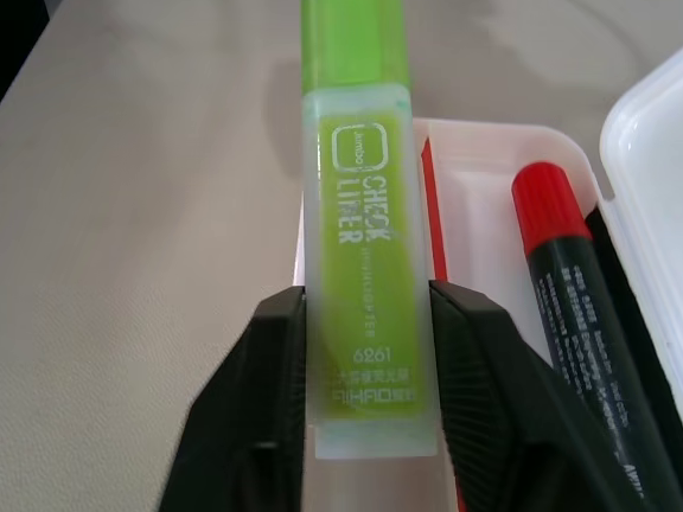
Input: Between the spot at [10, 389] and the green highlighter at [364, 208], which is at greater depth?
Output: the spot at [10, 389]
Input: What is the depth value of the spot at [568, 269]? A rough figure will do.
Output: roughly 12 cm
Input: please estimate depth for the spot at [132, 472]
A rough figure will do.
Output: roughly 11 cm
